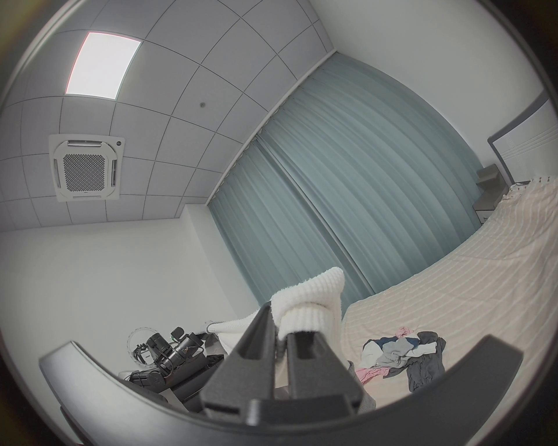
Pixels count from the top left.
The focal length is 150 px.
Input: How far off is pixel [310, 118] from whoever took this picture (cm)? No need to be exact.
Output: 157cm.
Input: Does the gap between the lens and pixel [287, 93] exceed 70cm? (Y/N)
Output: Y.
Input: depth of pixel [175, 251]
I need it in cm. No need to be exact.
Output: 220cm.
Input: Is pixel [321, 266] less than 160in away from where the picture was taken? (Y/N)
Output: Y.
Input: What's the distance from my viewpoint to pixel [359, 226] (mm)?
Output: 1387mm.
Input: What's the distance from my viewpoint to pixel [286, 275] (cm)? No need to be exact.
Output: 191cm.
